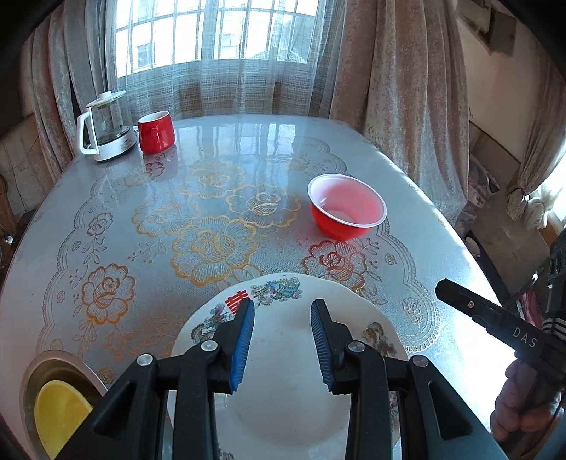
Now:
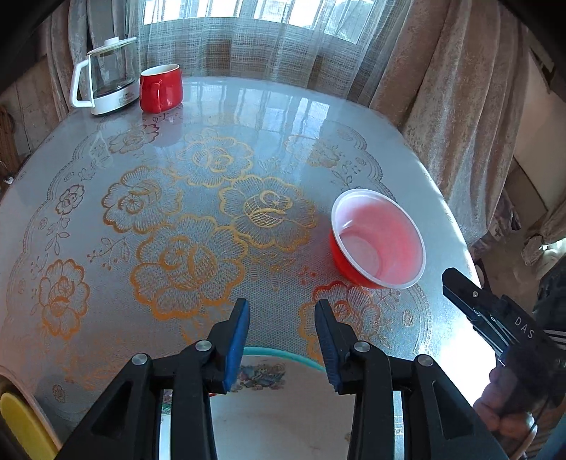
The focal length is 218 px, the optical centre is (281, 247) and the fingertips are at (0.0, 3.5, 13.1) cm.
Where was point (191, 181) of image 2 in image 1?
[203, 196]
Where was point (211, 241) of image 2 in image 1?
[228, 229]
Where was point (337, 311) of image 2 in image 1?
[331, 260]
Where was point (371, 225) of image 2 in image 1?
[341, 197]
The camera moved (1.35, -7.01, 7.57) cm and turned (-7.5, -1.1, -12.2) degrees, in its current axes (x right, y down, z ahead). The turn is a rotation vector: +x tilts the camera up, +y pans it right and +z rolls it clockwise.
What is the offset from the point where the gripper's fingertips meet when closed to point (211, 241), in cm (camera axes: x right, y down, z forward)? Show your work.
Match in image 1: (228, 229)
Lens distortion: small
With the camera's turn undone = (228, 229) rotated by (7.5, 1.1, 12.2) degrees = (239, 189)
Parallax in y = 189 − 241 = -52 px
Pixels from centre = 189 − 247 = -58 px
Depth = (focal length × move down − pixels from centre × move ahead) / parallax = (218 × (-7.01) − (-58) × 7.57) / (-52) = (-1528.18 − (-439.06)) / (-52) = -1089.12 / (-52) = 20.9 cm
Right of the camera ≈ -7.1 cm
Down from the camera ≈ -0.6 cm
From the fingertips = (right, down, depth) − fingertips = (-7.1, -0.6, 20.9) − (0.0, 3.5, 13.1) = (-7.1, -4.1, 7.8) cm
Between the fingers? no
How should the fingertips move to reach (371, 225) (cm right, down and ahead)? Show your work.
Match in image 1: (341, 197)
Lens distortion: small
With the camera's turn undone = (341, 197) rotated by (7.5, 1.1, 12.2) degrees = (360, 181)
Parallax in y = 181 − 225 = -44 px
Pixels from centre = 181 − 247 = -66 px
Depth = (focal length × move down − pixels from centre × move ahead) / parallax = (218 × (-7.01) − (-66) × 7.57) / (-44) = (-1528.18 − (-499.62)) / (-44) = -1028.56 / (-44) = 23.4 cm
Right of the camera ≈ 10.3 cm
Down from the camera ≈ -2.5 cm
From the fingertips = (right, down, depth) − fingertips = (10.3, -2.5, 23.4) − (0.0, 3.5, 13.1) = (10.3, -6.0, 10.3) cm
Between the fingers? no
